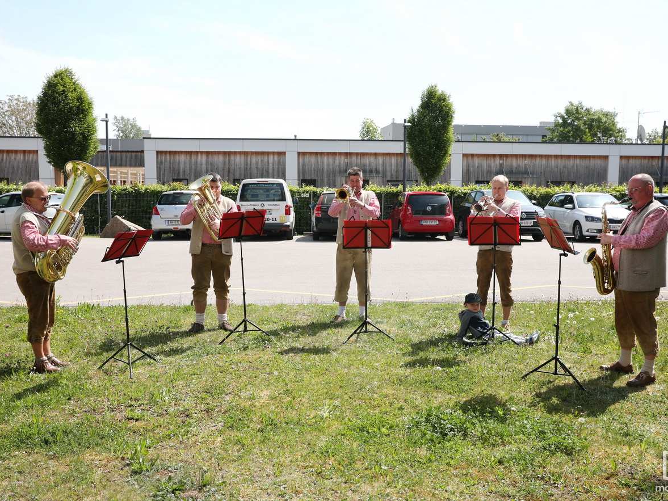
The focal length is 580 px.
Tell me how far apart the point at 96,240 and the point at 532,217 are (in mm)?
14672

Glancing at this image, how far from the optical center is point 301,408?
471 cm

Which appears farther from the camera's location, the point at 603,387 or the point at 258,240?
the point at 258,240

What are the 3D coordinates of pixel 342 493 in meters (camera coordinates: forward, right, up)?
(3.43, 0.05, -1.45)

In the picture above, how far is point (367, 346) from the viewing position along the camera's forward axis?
6447mm

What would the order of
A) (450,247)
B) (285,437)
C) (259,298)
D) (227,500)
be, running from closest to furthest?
(227,500) < (285,437) < (259,298) < (450,247)

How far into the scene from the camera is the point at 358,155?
3695 centimetres

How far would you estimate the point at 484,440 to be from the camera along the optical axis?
13.5 feet

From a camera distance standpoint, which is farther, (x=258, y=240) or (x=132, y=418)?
(x=258, y=240)

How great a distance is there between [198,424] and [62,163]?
83.1 ft

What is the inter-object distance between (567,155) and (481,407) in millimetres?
36479

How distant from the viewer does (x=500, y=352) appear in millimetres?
6172

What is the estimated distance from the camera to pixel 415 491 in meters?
3.46

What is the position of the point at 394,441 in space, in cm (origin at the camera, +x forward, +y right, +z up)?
(409, 43, -135)

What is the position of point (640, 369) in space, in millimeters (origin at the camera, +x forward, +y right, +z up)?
(5556, 2972, -1150)

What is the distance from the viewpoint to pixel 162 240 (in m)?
19.6

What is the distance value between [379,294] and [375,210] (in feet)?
7.73

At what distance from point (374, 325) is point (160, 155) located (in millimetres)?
31757

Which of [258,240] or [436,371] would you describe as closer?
[436,371]

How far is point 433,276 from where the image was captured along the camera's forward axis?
11388 millimetres

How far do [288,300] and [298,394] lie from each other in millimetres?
4046

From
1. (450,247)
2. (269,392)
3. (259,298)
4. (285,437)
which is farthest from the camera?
(450,247)

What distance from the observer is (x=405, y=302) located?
879 centimetres
